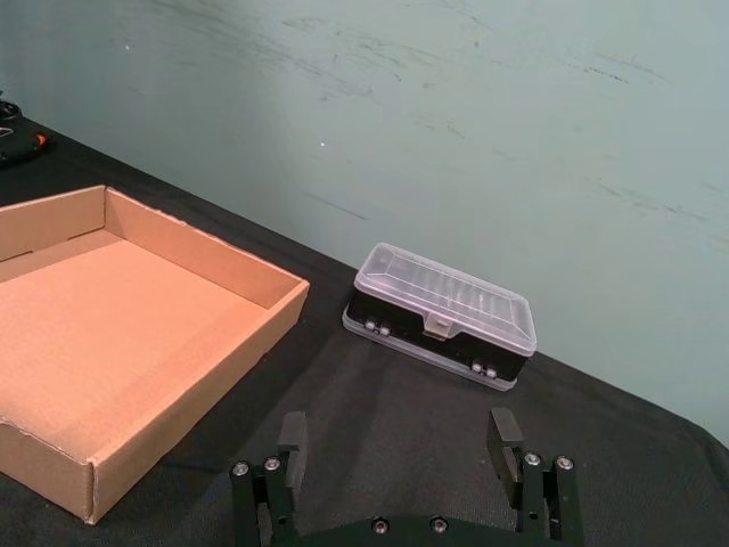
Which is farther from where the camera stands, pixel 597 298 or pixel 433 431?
pixel 597 298

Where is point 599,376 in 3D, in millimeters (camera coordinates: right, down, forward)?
(376, 163, 711)

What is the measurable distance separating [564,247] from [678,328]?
199 mm

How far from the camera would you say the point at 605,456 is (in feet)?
1.137

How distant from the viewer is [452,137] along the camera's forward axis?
2.143 ft

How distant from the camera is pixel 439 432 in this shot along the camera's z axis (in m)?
0.314

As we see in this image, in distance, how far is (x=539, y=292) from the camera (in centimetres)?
69.2

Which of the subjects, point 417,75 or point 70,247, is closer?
point 70,247

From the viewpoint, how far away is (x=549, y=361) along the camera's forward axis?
17.27 inches

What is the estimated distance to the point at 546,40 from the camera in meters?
0.572

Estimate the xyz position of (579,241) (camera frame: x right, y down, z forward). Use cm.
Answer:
(31.1, -4.8, 64.5)

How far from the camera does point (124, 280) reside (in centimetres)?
34.1

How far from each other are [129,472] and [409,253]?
11.56 inches

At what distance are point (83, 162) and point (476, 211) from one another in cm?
51.7

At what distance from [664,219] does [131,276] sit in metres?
0.640

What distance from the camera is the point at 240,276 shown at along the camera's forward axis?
1.196ft

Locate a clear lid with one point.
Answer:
(443, 313)

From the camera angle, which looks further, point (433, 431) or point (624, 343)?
point (624, 343)
